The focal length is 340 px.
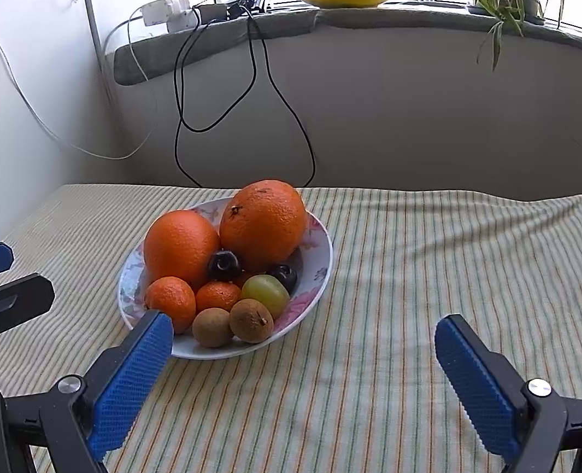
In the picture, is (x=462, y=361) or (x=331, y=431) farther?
(x=331, y=431)

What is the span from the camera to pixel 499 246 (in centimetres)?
26.6

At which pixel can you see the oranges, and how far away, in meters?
(263, 221), 0.235 meters

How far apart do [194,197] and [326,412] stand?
0.301 m

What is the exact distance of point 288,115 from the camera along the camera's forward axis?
21.21 inches

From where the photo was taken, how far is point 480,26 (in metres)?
0.362

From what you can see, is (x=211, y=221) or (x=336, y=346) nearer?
(x=336, y=346)

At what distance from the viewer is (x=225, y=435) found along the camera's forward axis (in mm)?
177

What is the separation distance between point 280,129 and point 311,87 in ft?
0.318

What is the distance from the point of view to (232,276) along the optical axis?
23.2 cm

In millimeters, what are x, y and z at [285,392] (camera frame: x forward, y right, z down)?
(199, -4, 100)

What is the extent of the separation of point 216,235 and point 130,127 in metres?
0.515

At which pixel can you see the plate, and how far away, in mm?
[323,260], 250 mm

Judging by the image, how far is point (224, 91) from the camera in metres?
0.531

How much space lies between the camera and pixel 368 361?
0.209m

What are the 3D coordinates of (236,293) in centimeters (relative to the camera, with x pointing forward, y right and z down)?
(22.9, -3.7, 3.9)

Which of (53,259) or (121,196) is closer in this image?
(53,259)

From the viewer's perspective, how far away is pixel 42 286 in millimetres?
124

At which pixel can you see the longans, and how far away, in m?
[251, 321], 0.189 m

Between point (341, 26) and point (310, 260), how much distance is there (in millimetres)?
371
